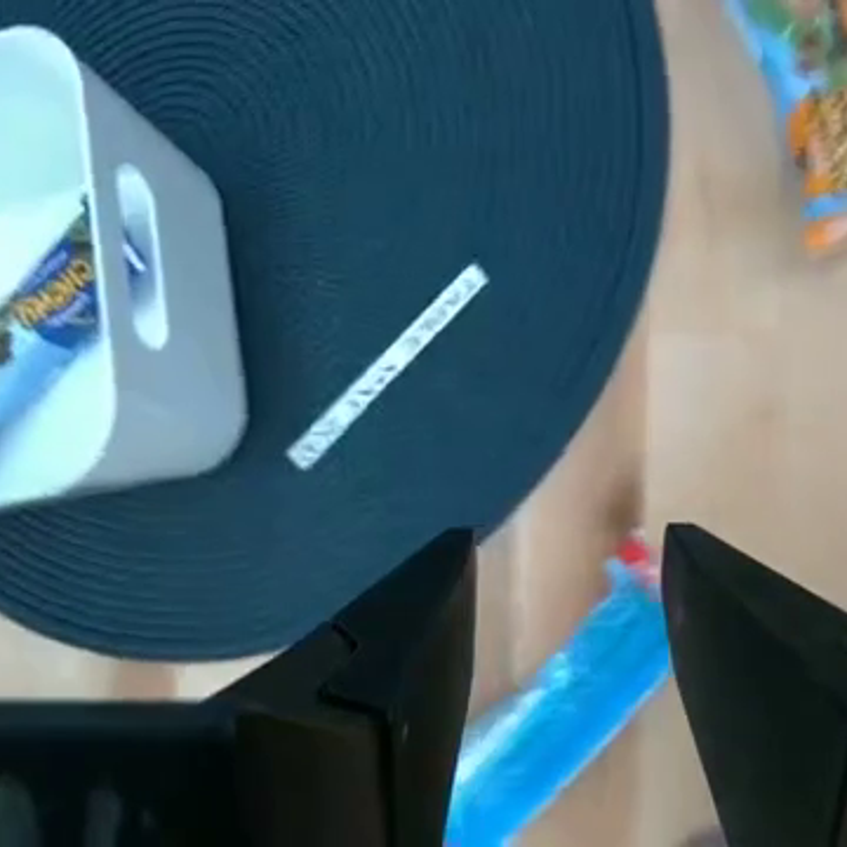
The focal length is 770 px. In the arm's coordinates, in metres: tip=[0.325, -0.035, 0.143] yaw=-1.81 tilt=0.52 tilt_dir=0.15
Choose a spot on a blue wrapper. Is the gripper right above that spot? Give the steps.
Blue wrapper: at (558, 707)
Going straight down, the gripper lands at: (629, 544)
Offset right in the image: about -0.022 m
Offset up in the image: about -0.050 m
Image right, in the arm's axes = (cos(yaw), sin(yaw)) = (cos(-1.81), sin(-1.81)) = (-0.237, -0.972)
Image up, in the arm's axes = (-sin(yaw), cos(yaw)) = (0.972, -0.237)
Move = offset right * image right + offset up * image up = -0.022 * (-0.237, -0.972) + (-0.050) * (0.972, -0.237) = (-0.043, 0.033) m
Target = tip + move = (0.325, -0.035) + (-0.043, 0.033) = (0.282, -0.002) m
Distance to move = sqrt((-0.043)^2 + 0.033^2) = 0.054 m
Lined up (within 0.02 m)? 0.054 >= 0.02, so no
